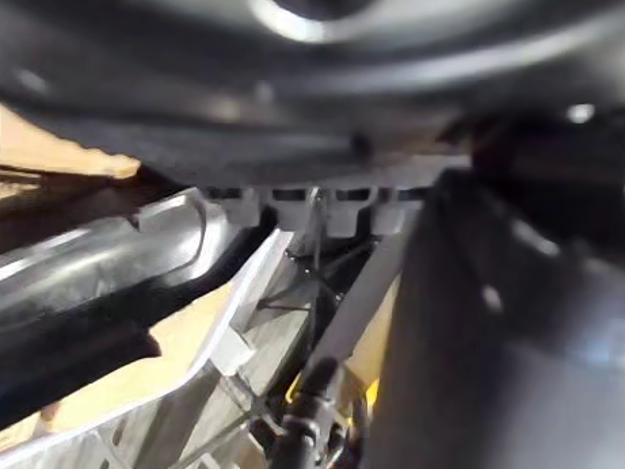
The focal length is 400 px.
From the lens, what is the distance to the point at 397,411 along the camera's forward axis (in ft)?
0.197

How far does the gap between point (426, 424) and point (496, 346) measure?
0.057 ft

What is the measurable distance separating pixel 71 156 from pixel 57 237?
5.4 centimetres

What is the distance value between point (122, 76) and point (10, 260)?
0.889ft

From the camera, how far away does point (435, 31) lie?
4.2 centimetres

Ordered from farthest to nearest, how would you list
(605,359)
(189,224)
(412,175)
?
(189,224), (412,175), (605,359)

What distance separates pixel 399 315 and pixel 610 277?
0.029 m

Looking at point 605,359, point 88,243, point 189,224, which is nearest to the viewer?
point 605,359

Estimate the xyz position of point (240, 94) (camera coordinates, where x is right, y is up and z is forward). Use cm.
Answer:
(-0.8, 1.6, 4.8)

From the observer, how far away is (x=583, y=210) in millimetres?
44

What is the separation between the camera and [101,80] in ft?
0.160

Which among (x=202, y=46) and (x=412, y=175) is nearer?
(x=202, y=46)

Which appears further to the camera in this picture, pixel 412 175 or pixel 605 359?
pixel 412 175

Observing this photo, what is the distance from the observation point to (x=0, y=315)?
282 millimetres

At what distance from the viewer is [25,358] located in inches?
12.27

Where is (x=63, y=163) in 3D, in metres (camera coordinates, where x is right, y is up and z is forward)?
(-0.157, 0.044, 0.262)

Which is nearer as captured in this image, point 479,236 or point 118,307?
point 479,236

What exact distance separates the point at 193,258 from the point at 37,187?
160mm

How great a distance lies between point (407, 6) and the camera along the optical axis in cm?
4.2

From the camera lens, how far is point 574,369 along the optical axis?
4.0 centimetres

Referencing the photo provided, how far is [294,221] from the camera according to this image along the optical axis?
0.119 meters

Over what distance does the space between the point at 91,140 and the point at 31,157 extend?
0.743ft

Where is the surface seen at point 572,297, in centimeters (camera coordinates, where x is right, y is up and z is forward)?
(2.6, -0.6, 4.0)
